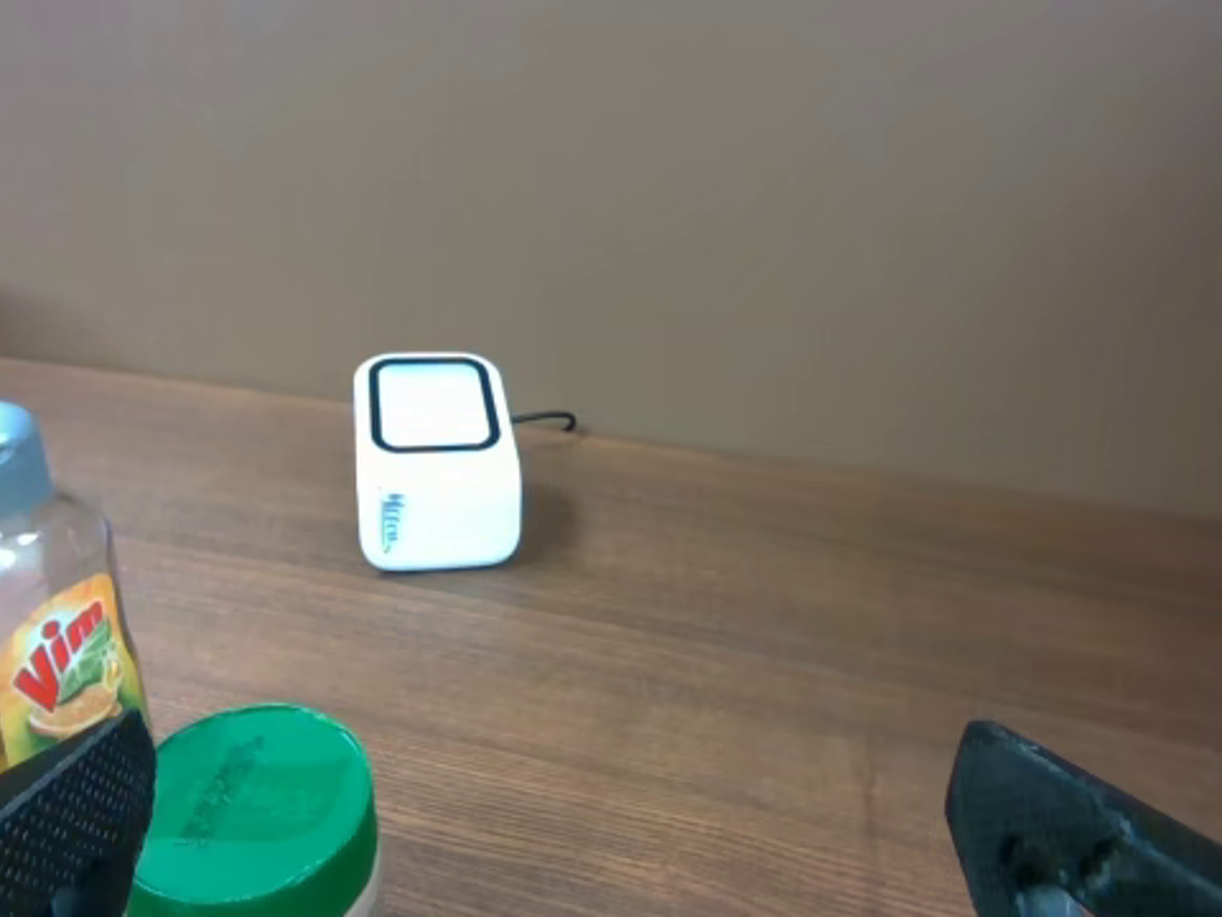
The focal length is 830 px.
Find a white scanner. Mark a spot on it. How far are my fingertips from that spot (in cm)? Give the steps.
Where the fingertips would meet: at (550, 759), depth ≈ 9.5 cm
White scanner: at (439, 459), depth ≈ 44.9 cm
Ahead = object depth - fingertip depth = 44.9 - 9.5 = 35.4 cm
Right of the fingertips ≈ -6.1 cm
Down from the fingertips ≈ -3.3 cm
Total distance = √(ahead² + right² + down²) = √(35.4² + (-6.1)² + (-3.3)²) = 36.1 cm
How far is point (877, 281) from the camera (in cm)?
55.6
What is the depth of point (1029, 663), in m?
0.417
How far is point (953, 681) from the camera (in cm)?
40.1
